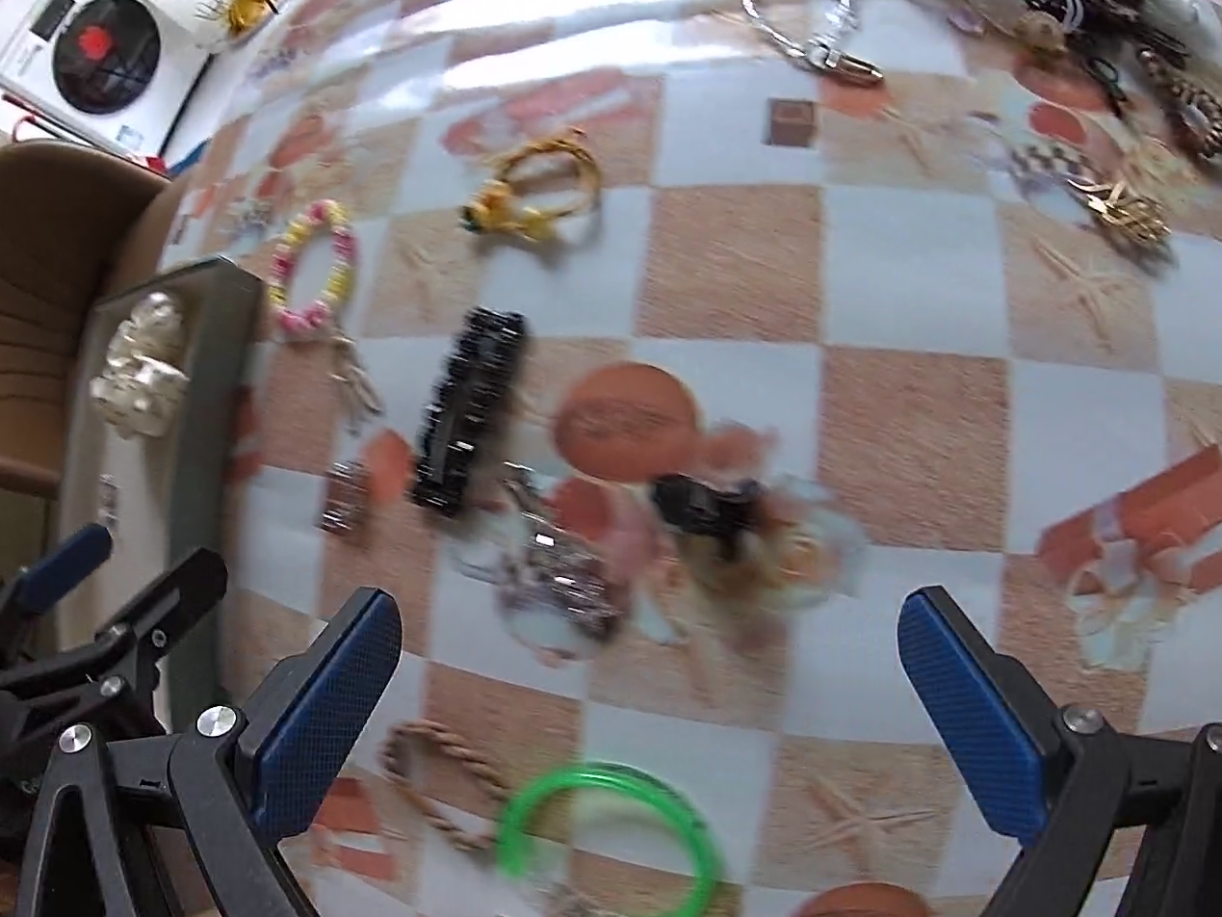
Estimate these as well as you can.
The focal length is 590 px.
Find the depth of the black beaded barrette at (x=479, y=370). [centimetres] Roughly is fine.
22

wondering how long the black beaded barrette at (x=479, y=370) is
[centimetres] Roughly is fine.
8

